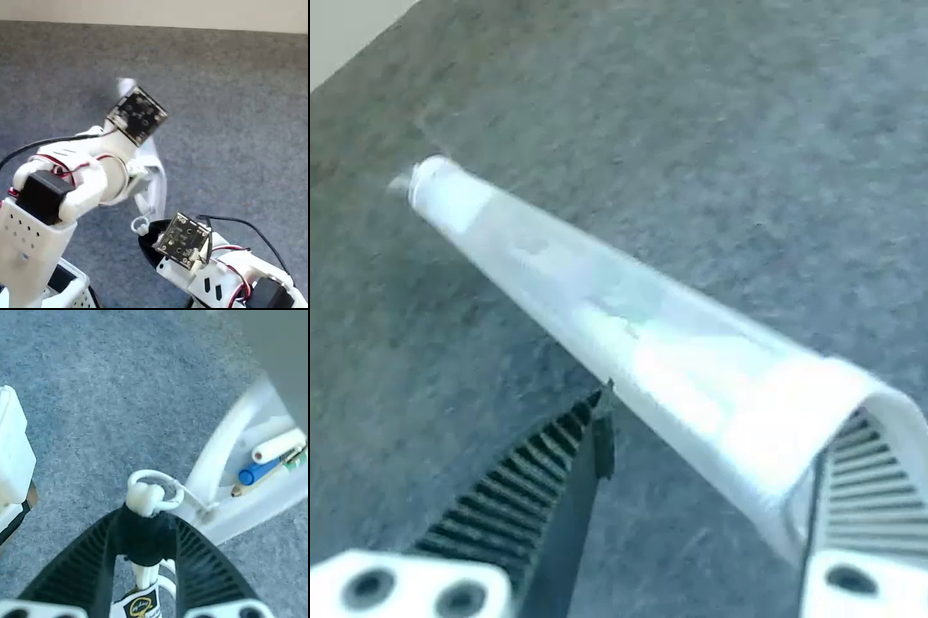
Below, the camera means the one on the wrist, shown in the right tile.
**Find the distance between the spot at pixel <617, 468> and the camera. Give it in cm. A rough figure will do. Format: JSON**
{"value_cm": 29}

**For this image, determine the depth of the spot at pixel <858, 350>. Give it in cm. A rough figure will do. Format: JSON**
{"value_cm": 28}

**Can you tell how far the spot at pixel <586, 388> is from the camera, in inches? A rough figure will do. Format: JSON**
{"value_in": 12}

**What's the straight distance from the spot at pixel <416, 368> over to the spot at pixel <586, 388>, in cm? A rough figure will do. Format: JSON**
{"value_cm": 11}

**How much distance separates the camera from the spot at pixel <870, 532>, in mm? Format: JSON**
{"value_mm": 81}

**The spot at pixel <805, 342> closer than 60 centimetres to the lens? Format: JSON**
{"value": true}

